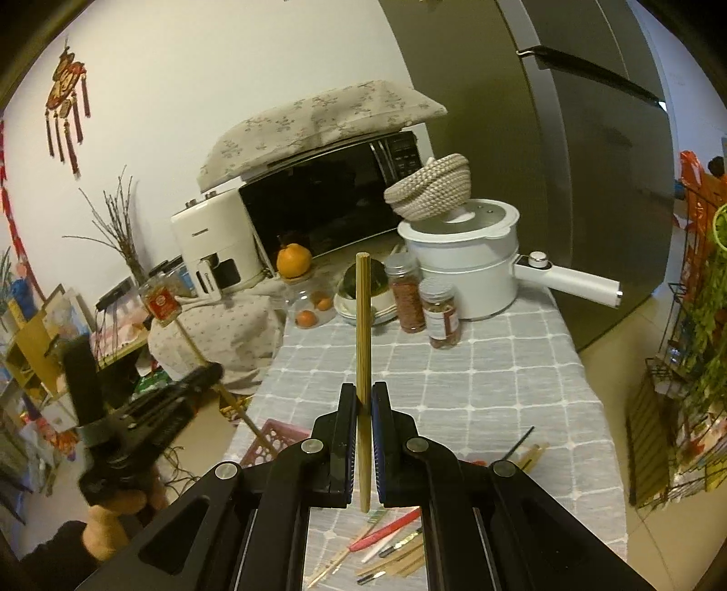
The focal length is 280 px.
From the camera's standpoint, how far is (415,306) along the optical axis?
1.658 ft

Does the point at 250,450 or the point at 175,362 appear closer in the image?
the point at 250,450

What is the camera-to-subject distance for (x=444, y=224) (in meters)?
0.471

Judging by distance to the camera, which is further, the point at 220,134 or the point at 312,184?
the point at 220,134

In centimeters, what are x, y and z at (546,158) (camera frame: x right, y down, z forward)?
(36.7, -32.6, 40.8)

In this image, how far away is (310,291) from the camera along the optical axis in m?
0.629

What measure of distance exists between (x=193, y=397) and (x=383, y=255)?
24.51 inches

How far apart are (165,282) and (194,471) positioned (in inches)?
25.47

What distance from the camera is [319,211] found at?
24.59 inches

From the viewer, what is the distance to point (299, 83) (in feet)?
2.189

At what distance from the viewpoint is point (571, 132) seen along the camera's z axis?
1.069 ft

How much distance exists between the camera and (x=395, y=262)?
47.7 centimetres

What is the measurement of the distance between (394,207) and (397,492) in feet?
1.707

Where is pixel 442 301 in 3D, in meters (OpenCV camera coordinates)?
(0.119, -0.029, 0.422)

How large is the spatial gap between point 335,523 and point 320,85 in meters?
1.121

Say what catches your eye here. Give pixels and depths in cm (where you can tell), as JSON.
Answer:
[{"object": "bamboo chopstick", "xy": [363, 318]}, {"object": "pink basket", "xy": [273, 439], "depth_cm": 32.2}]

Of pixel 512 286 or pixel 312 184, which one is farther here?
pixel 312 184

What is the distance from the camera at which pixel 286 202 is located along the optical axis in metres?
0.596
